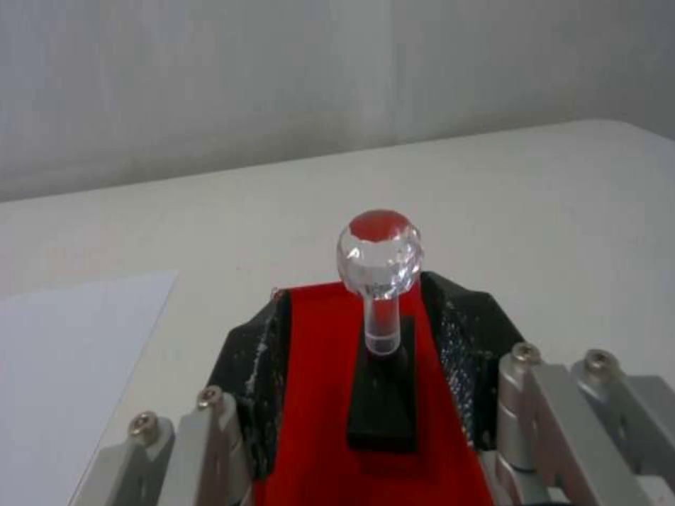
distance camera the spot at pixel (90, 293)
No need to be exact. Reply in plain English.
Close to 27 cm.
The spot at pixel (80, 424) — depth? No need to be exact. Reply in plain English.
Somewhere near 18 cm.
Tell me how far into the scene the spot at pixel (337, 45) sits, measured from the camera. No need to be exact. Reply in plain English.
It's roughly 39 cm from the lens.
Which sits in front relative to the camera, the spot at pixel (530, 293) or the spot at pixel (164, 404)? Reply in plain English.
Should be the spot at pixel (164, 404).
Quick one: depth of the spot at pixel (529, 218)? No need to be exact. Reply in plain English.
The camera is 29 cm from the spot at pixel (529, 218).
